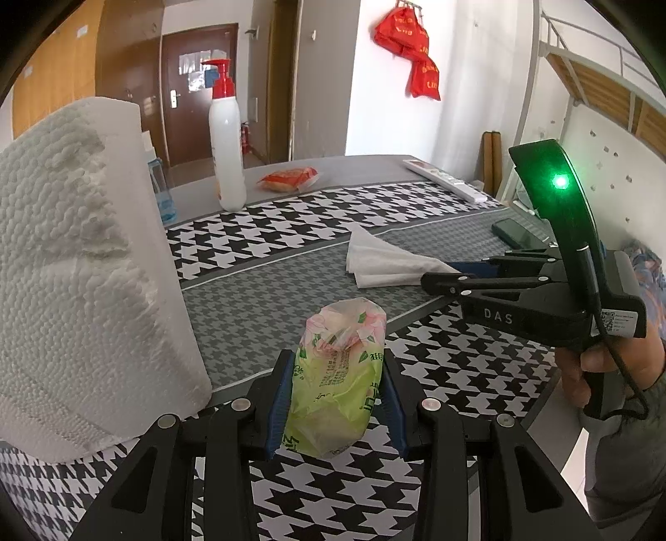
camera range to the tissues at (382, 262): 21.7 cm.
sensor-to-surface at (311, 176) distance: 35.0 cm.
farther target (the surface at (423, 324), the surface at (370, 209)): The surface at (370, 209).
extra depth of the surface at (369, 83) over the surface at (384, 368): 91.3 cm.
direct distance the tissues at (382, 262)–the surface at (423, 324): 6.3 cm.
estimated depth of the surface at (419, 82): 103.9 cm.
